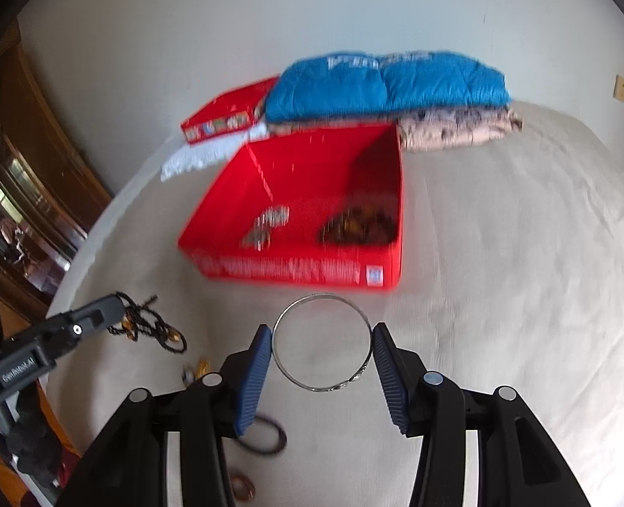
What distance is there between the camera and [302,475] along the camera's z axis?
16.1 cm

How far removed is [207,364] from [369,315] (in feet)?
0.588

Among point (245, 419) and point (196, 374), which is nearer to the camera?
point (245, 419)

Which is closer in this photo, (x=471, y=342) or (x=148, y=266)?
(x=471, y=342)

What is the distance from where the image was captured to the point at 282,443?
183 mm

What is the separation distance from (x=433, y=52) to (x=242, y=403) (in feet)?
2.055

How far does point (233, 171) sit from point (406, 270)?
28.9cm

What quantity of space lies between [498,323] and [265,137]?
1.334ft

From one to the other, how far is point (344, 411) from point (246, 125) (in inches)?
22.96

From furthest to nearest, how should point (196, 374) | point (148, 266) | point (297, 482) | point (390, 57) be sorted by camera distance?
1. point (390, 57)
2. point (148, 266)
3. point (196, 374)
4. point (297, 482)

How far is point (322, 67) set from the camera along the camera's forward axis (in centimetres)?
44.4

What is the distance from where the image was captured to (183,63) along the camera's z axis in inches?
24.61

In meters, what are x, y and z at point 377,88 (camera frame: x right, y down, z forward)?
(0.110, -0.289, 0.380)

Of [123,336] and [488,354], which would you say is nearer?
[488,354]

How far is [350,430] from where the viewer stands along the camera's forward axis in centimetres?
17.9

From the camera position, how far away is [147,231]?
45.2 cm

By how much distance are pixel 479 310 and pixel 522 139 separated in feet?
1.300

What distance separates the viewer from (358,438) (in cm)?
17.3

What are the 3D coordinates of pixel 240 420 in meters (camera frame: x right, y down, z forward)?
(-0.023, 0.051, 0.066)

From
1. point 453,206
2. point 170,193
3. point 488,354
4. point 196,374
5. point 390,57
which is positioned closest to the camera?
point 488,354

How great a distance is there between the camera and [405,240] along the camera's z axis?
28.0 cm

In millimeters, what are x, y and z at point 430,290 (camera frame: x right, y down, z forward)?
(117, 36, 236)

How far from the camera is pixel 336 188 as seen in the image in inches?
14.40
